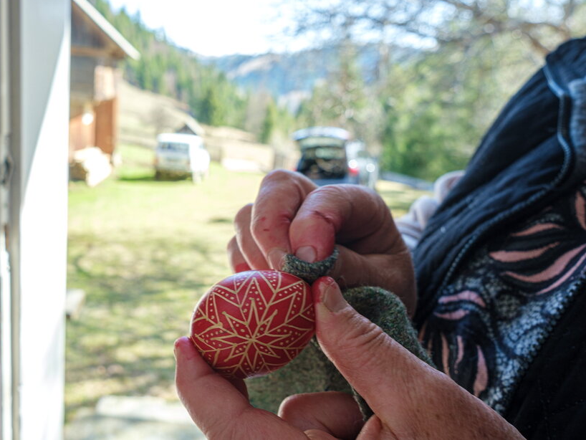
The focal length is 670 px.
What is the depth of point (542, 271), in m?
0.31
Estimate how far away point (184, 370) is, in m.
0.29
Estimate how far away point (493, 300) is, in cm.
31.4
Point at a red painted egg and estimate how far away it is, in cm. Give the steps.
Location: (253, 322)
Opposite edges: (194, 345), (311, 299)
Span in the image = √((311 − 194)² + (345 − 299)²) = 126 px
Physical span ≈ 5.6 cm
Depth = focal length × physical span ÷ span in the image = 670 × 5.6 ÷ 126 = 29.8 cm
